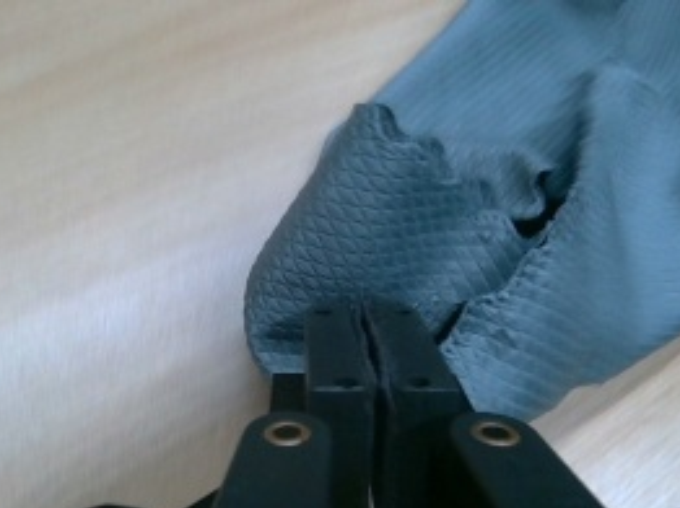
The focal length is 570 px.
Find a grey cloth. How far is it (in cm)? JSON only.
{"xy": [582, 110], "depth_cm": 17.2}
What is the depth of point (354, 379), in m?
0.082
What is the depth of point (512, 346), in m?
0.117
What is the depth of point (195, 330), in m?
0.138
